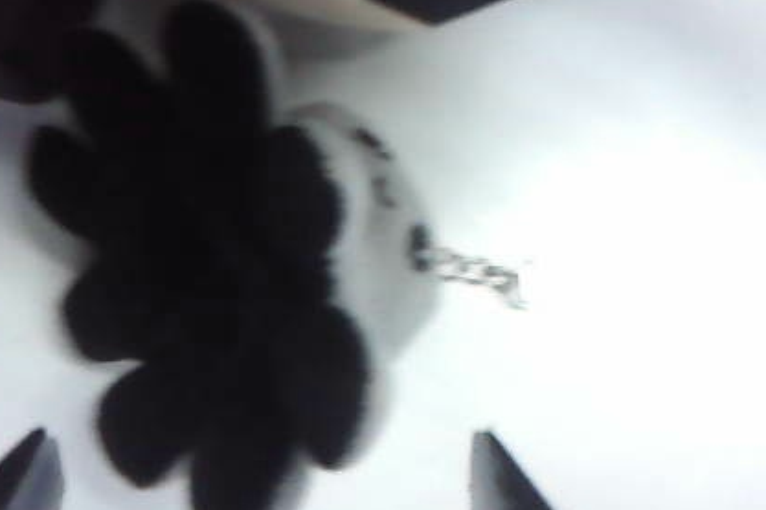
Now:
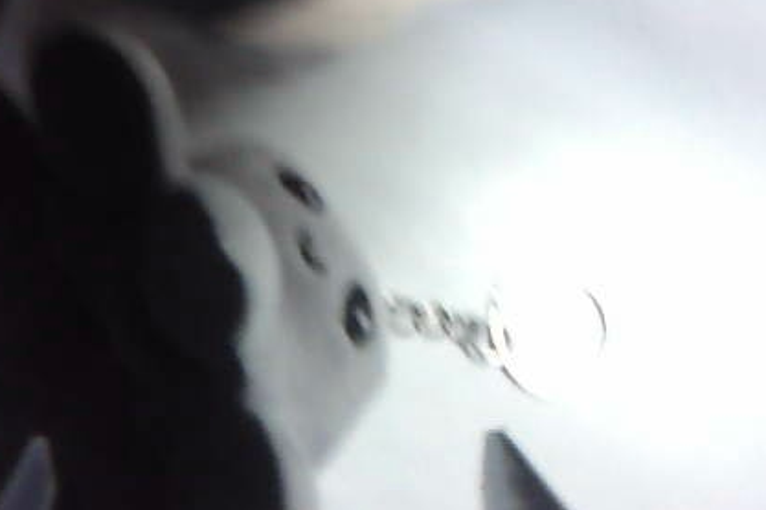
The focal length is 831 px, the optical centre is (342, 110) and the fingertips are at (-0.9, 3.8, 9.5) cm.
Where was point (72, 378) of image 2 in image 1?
[182, 284]
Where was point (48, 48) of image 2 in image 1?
[179, 12]
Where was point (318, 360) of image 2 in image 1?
[390, 278]
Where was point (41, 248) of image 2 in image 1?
[162, 177]
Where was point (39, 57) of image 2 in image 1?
[168, 18]
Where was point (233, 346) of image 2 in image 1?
[329, 251]
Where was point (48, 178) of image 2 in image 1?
[171, 119]
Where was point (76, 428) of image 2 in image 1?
[179, 324]
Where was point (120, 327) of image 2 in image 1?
[230, 238]
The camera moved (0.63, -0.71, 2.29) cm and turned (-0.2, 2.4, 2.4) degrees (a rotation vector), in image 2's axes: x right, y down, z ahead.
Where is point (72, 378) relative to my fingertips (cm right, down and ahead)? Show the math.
In image 1: (182, 284)
Lens distortion: small
Without the rotation = (182, 284) rotated by (0.2, -2.4, -2.4) degrees = (153, 290)
Shift in y = 290 - 378 = -88 px
Pixels from centre = 290 - 110 = 180 px
Depth = (focal length × move down - pixels from centre × move ahead) / shift = (831 × (-0.71) - 180 × 2.29) / (-88) = (-590.01 - 412.2) / (-88) = -1002.21 / (-88) = 11.4 cm
Right of the camera = (x - centre x) × depth / focal length = (72 - 342) × 11.4 / 831 = -3.7 cm
Down from the camera = (y - centre y) × depth / focal length = (378 - 110) × 11.4 / 831 = 3.7 cm
From the fingertips = (right, down, depth) - fingertips = (-3.7, 3.7, 11.4) - (-0.9, 3.8, 9.5) = (-2.8, -0.1, 1.9) cm
Would the fingertips close on that exact spot? no
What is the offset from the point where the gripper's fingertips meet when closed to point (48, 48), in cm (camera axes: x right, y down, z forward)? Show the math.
In image 1: (179, 12)
Lens distortion: small
Without the rotation = (179, 12) rotated by (0.2, -2.4, -2.4) degrees = (138, 16)
Shift in x = 138 - 48 = 90 px
Pixels from centre = 138 - 342 = -204 px
Depth = (focal length × move right - pixels from centre × move ahead) / shift = (831 × 0.63 - (-204) × 2.29) / 90 = (523.53 - (-467.16)) / 90 = 990.69 / 90 = 11.0 cm
Right of the camera = (x - centre x) × depth / focal length = (48 - 342) × 11.0 / 831 = -3.9 cm
Down from the camera = (y - centre y) × depth / focal length = (48 - 110) × 11.0 / 831 = -0.8 cm
From the fingertips = (right, down, depth) - fingertips = (-3.9, -0.8, 11.0) - (-0.9, 3.8, 9.5) = (-3.0, -4.6, 1.5) cm
Would the fingertips close on that exact spot? no
